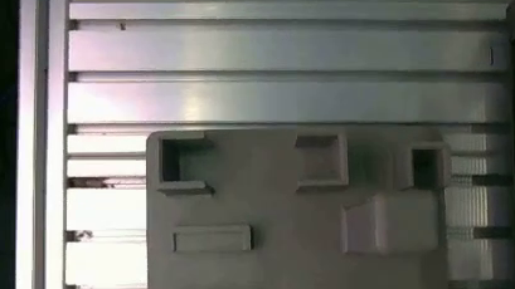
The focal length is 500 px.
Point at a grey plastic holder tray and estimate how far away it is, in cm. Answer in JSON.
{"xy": [297, 250], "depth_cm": 35.9}
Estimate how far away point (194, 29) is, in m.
0.374
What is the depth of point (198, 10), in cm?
37.4
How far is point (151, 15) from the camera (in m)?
0.374
